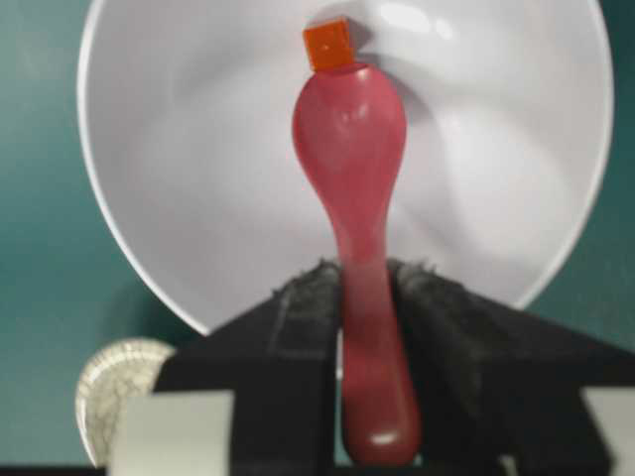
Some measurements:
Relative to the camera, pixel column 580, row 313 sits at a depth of 26 centimeters.
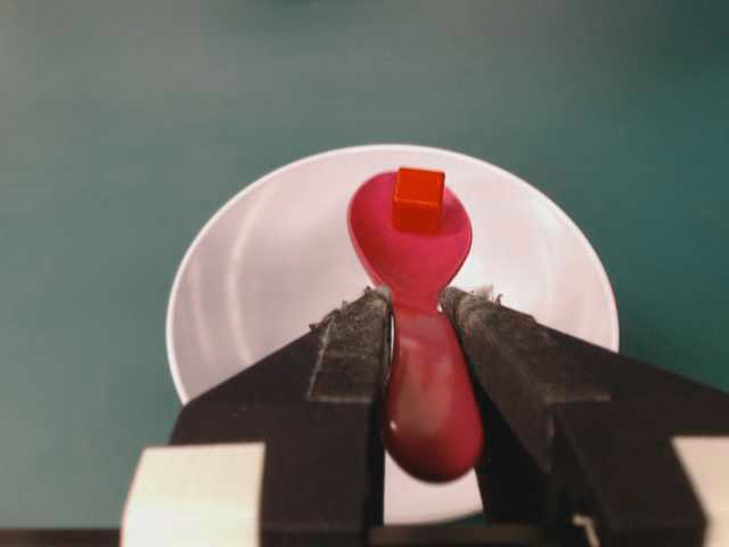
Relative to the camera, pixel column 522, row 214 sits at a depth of 30 centimeters.
